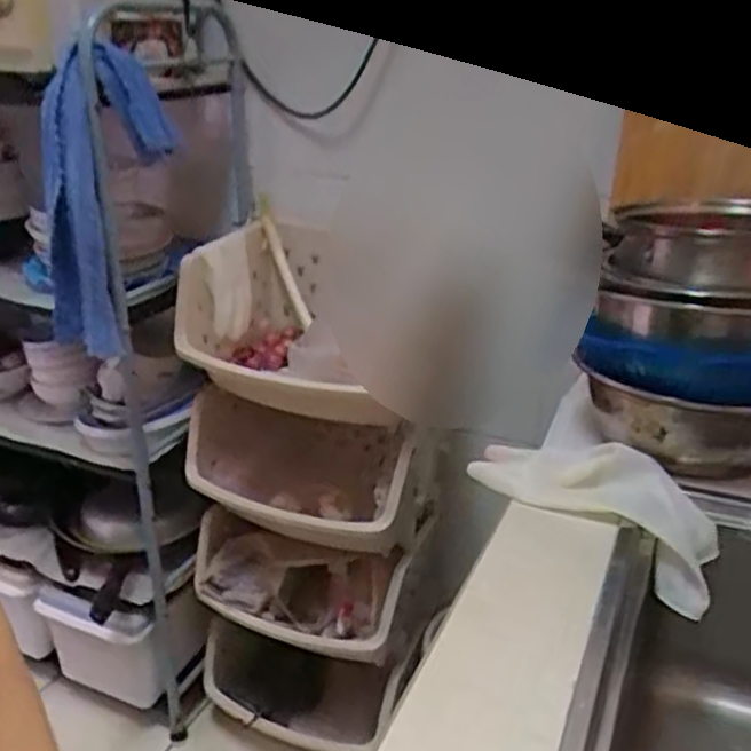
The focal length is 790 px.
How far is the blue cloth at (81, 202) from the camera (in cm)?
104.1
